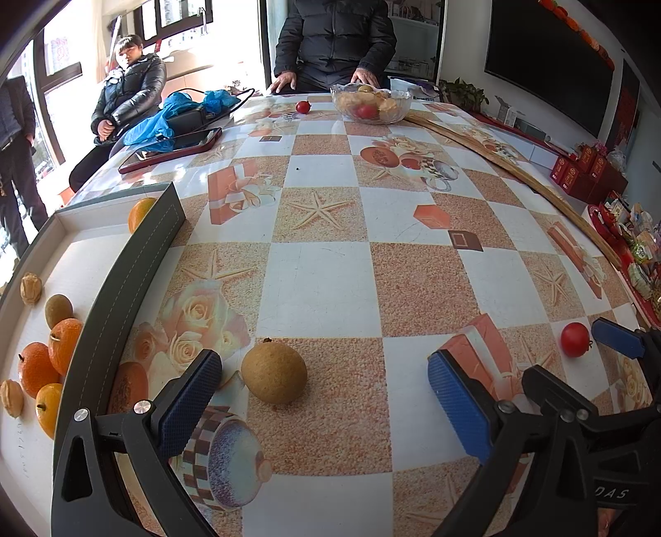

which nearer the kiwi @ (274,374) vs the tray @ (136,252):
kiwi
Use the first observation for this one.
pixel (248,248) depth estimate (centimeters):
15.6
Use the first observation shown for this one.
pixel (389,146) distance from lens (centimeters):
25.9
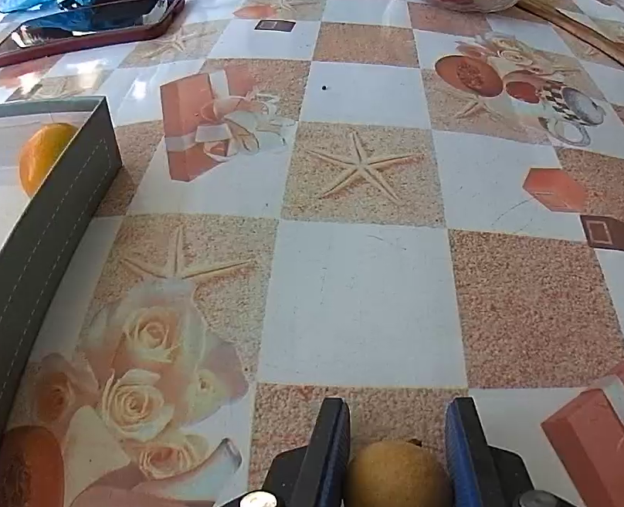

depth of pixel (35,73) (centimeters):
28.0
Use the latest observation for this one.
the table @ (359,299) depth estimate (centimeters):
15.4
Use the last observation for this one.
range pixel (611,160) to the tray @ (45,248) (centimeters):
25.9
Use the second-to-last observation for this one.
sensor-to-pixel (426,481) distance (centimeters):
7.8
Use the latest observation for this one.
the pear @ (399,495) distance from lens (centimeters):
9.0
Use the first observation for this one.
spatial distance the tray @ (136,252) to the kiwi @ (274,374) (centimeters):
11.4
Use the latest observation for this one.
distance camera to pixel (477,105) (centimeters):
23.5
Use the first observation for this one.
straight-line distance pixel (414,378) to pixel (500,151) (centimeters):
38.6
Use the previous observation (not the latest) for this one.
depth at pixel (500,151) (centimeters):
28.9
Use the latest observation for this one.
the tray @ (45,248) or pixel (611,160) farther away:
pixel (611,160)
